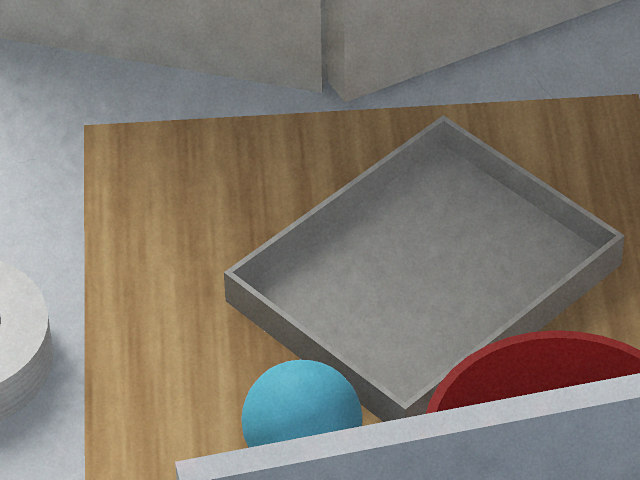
The ball seen at [298, 403] — depth? [m]

0.765

Camera distance of the tray seen at [422, 267]? [m]

0.854

Checking: how far is the ball seen at [298, 403] from the tray seen at [422, 267]? [m]

0.107

What's the z-distance of pixel [423, 286] from the camera? [m]

0.847

Tell me the distance between pixel [458, 194] and pixel [79, 147]. [m]

0.146

